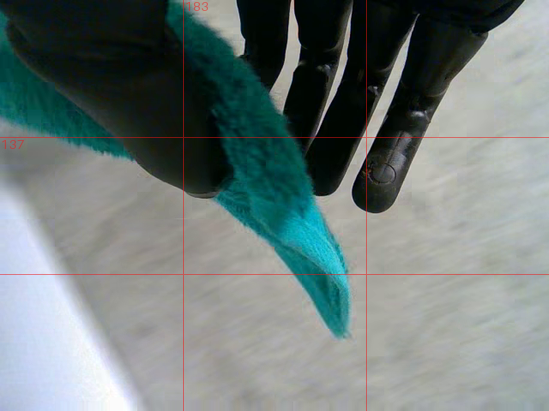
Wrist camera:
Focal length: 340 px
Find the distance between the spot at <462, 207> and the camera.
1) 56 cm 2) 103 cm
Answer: 1)
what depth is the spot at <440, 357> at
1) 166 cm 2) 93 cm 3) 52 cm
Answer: 3)
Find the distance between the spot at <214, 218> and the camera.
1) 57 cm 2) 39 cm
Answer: 1)
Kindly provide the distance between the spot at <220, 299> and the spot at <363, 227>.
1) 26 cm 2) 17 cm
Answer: 1)
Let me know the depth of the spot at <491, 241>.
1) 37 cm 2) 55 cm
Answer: 2)
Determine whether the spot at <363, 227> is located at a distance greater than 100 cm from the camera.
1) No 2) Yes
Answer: 1)
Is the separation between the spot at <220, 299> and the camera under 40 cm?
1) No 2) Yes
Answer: 1)
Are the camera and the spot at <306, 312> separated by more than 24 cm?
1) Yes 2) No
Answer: 1)
